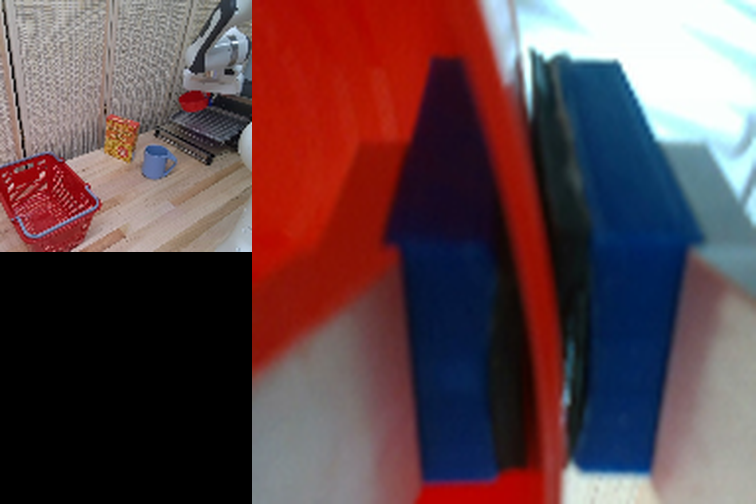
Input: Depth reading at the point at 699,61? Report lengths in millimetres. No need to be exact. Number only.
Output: 238
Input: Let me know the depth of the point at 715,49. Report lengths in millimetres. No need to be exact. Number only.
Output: 237
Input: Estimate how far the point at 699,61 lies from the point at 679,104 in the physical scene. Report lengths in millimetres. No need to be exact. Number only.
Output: 17
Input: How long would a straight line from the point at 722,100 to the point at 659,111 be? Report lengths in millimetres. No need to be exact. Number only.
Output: 31
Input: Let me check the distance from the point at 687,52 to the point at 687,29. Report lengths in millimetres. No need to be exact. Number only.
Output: 8
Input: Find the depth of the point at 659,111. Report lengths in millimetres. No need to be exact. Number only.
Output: 243
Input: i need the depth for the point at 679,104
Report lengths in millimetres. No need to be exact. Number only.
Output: 243
